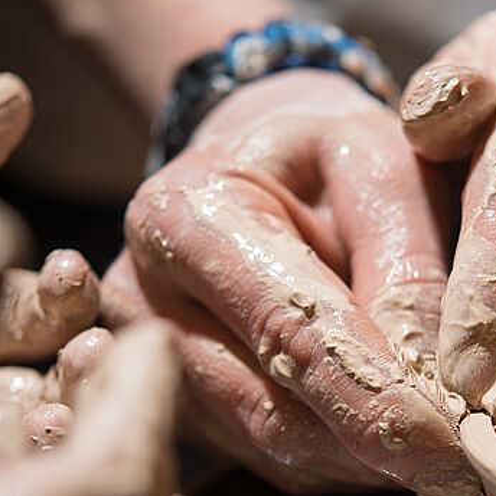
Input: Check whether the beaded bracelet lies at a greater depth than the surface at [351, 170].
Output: Yes.
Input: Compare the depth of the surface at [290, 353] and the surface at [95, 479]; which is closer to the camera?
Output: The surface at [95, 479].
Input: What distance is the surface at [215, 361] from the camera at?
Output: Approx. 39.2 cm.
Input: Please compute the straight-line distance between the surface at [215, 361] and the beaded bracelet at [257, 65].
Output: Approx. 11.4 cm.
